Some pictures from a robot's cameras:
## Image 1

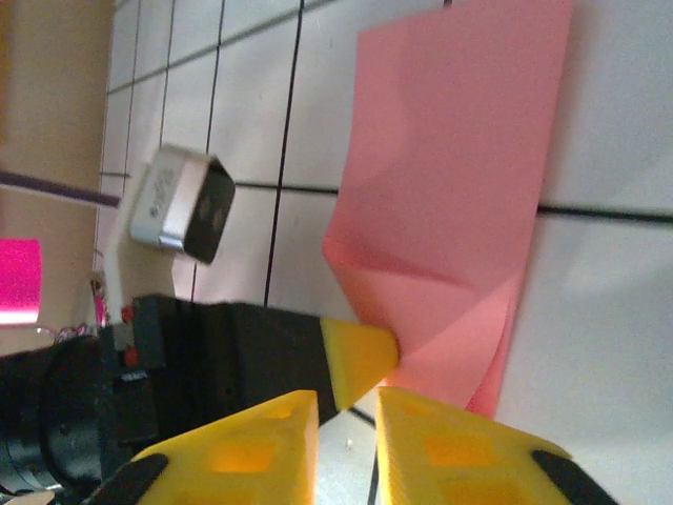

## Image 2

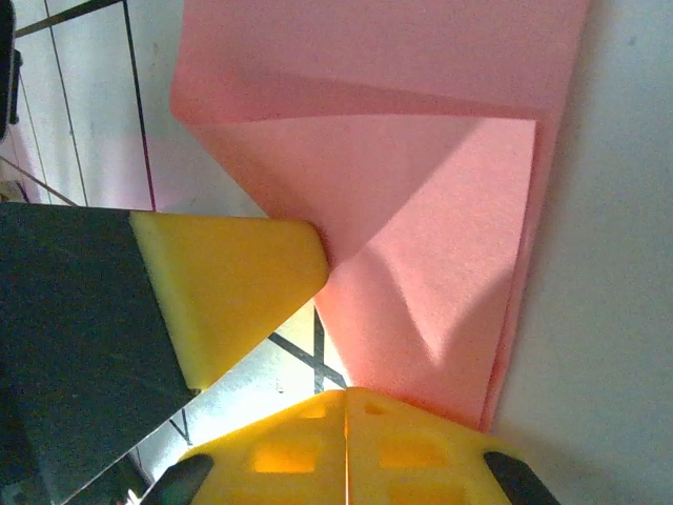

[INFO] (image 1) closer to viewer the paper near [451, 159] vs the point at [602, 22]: The point at [602, 22].
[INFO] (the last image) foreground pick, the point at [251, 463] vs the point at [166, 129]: The point at [251, 463].
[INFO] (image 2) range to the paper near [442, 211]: 2.9 in.
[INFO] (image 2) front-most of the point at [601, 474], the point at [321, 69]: The point at [601, 474].
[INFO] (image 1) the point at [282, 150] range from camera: 9.5 in.
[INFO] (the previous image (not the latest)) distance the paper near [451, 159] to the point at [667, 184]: 2.7 in.
